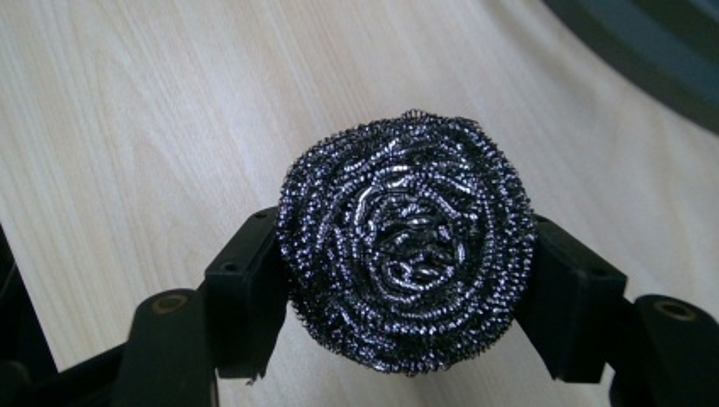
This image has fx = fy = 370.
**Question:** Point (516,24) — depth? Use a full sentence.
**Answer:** The estimated depth of point (516,24) from the camera is 5.6 inches.

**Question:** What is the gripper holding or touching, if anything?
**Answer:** A steel wool scourer

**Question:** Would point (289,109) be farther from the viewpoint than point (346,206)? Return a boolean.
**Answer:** True

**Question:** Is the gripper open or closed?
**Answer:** Partly open, closed around an object

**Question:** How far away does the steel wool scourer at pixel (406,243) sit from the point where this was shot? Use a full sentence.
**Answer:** The photo places the steel wool scourer at pixel (406,243) at a depth of 2.5 inches.

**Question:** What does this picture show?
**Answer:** A black two-fingered gripper holds a round, shiny metal scourer above a light wood-grain surface, with part of a dark curved object in the top right corner.

